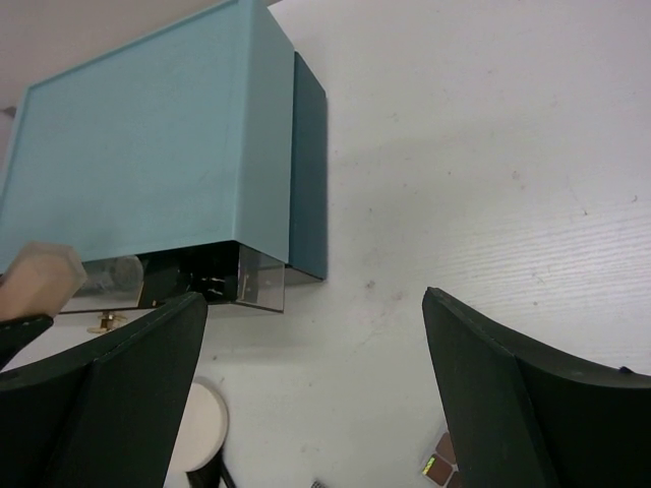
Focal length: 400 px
[request] Roughly how much farther back than the point at (559, 391) is the point at (111, 452)?
Options: 2 cm | 1 cm
[reply] 2 cm
[request] Roughly how much farther back than the point at (622, 317) is the point at (548, 177)?
Options: 5 cm | 39 cm | 10 cm | 20 cm
[reply] 5 cm
[request] Roughly how much farther back than the point at (166, 223) is the point at (440, 236)?
Options: 7 cm | 2 cm | 4 cm
[reply] 7 cm
[request] Can you tell how far the point at (489, 200) is from the camera?
Options: 66 cm | 38 cm
[reply] 38 cm
[request] How far is the point at (559, 391) from the point at (489, 200)?
Options: 48 cm | 24 cm | 34 cm
[reply] 34 cm
